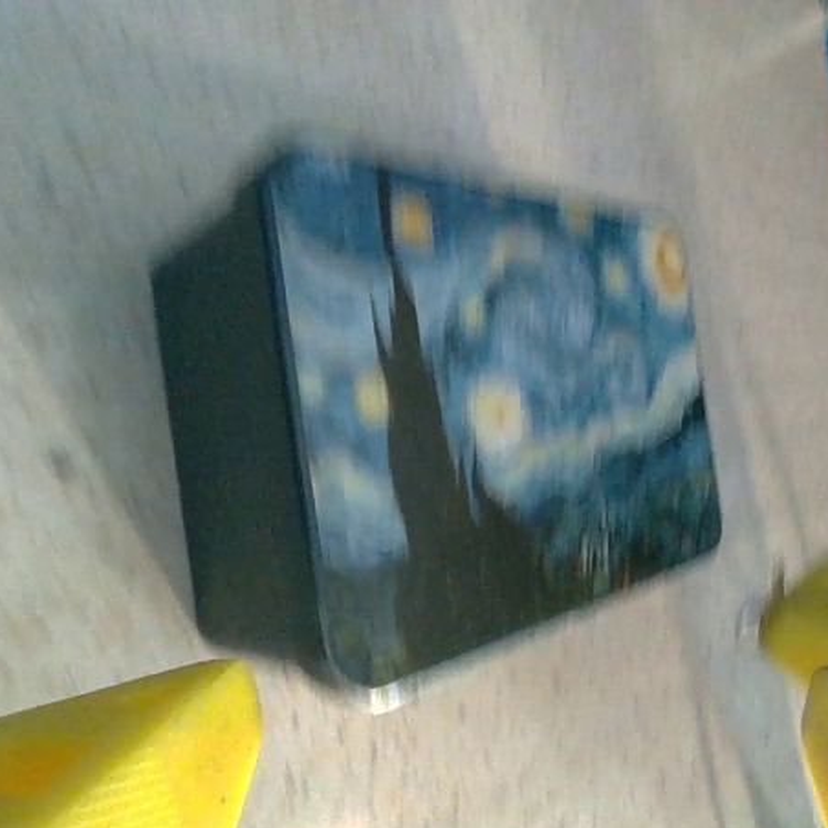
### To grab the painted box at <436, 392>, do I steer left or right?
left

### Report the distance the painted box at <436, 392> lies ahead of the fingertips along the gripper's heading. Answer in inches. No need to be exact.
about 4 in

